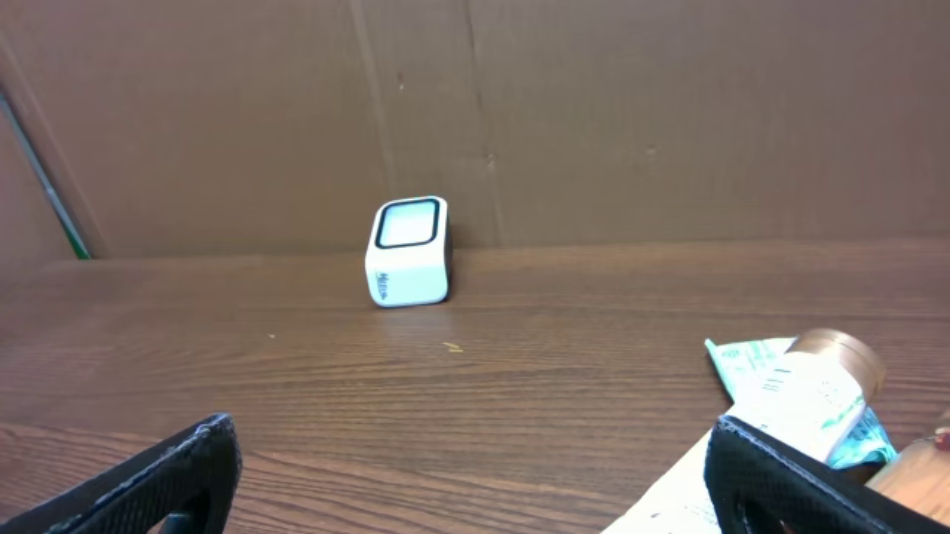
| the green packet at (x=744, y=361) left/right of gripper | right |
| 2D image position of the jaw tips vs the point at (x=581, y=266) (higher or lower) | lower |
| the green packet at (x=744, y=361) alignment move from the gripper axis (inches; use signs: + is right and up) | 7.8, -5.5 |
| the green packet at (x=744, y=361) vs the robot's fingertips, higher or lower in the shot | higher |
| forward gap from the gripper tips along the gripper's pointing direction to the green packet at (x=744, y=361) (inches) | 8.7 |
